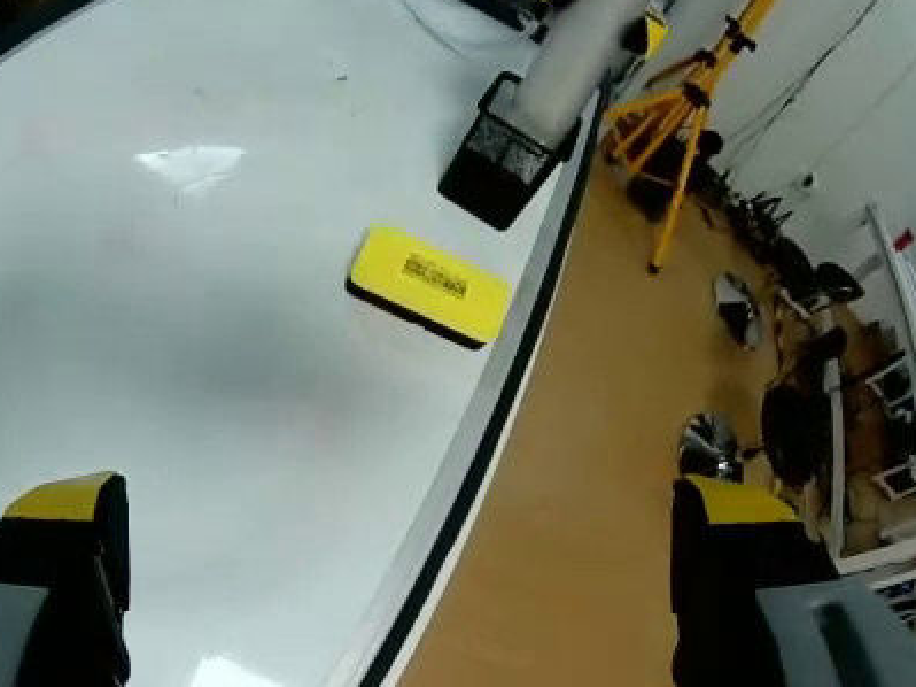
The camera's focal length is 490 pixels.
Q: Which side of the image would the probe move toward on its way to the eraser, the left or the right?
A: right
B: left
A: B
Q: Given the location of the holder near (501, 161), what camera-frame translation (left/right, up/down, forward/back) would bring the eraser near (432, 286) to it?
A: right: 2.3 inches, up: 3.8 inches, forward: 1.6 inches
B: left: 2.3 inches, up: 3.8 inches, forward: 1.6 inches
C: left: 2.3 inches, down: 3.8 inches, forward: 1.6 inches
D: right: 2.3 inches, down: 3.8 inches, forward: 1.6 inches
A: A
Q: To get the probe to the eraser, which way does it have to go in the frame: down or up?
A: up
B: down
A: B
